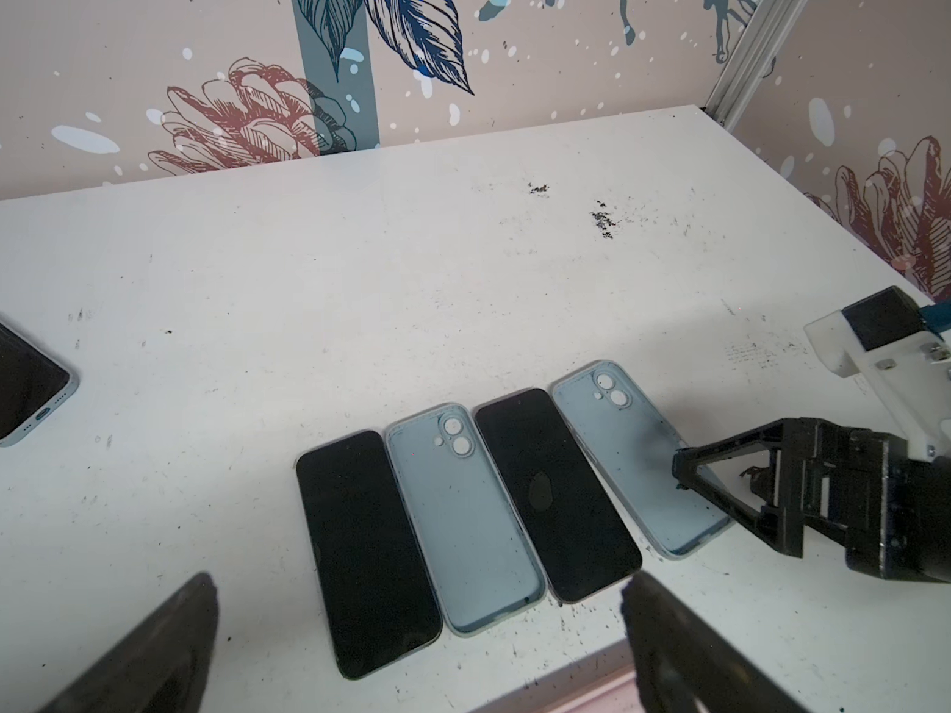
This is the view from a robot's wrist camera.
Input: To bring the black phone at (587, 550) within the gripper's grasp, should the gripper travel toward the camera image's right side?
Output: Yes
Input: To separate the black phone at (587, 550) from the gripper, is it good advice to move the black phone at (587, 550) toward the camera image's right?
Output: Yes
